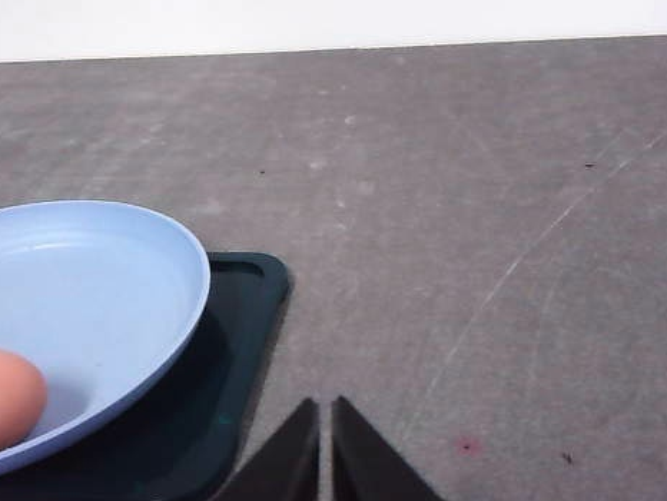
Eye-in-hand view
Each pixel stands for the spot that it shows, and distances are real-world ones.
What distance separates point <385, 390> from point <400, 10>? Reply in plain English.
Roughly 50.1 centimeters in a straight line.
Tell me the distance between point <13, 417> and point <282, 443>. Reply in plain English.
Roughly 18.2 centimeters.
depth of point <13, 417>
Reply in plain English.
24.1 centimeters from the camera.
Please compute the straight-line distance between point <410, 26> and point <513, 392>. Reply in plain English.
I get 50.1 centimeters.
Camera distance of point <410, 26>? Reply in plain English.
Close to 68.3 centimeters.
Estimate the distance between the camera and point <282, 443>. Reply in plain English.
The camera is 10.1 centimeters from point <282, 443>.
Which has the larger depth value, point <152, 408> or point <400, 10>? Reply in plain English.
Point <400, 10> is more distant.
